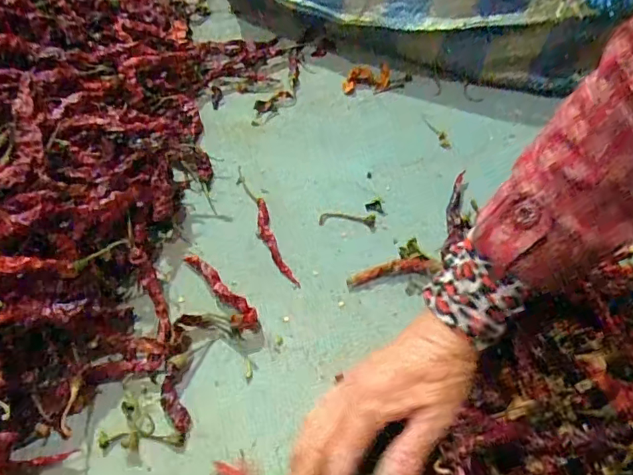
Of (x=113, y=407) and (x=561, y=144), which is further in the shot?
(x=113, y=407)

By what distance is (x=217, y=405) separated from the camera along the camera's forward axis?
1.203 feet

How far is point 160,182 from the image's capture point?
1.494 feet

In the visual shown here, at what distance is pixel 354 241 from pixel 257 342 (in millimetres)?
121

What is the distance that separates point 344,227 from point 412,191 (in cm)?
7.6

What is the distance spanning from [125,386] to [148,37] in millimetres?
392

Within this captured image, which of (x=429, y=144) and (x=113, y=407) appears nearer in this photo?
(x=113, y=407)

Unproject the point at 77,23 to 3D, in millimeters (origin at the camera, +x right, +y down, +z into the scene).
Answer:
(-249, -223, 545)

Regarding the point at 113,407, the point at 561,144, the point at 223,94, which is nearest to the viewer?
the point at 561,144

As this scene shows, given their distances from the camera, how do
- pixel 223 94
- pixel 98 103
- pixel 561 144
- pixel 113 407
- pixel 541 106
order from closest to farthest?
pixel 561 144 < pixel 113 407 < pixel 98 103 < pixel 541 106 < pixel 223 94

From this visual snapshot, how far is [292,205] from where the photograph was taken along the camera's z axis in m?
0.475

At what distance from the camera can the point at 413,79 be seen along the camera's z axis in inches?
22.75

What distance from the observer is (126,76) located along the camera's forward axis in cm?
50.3

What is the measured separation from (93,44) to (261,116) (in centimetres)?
18.8

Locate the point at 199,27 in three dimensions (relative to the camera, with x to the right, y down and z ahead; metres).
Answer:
(-0.156, -0.281, 0.699)

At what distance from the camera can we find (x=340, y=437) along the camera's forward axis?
0.296 m

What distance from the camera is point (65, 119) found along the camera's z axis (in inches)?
16.80

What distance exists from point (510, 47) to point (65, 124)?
1.386ft

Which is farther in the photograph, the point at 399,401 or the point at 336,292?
the point at 336,292

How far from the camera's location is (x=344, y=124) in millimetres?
549

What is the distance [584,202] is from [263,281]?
245 millimetres

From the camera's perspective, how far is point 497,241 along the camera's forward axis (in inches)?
11.96

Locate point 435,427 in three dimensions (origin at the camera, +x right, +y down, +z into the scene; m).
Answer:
(0.065, 0.104, 0.287)
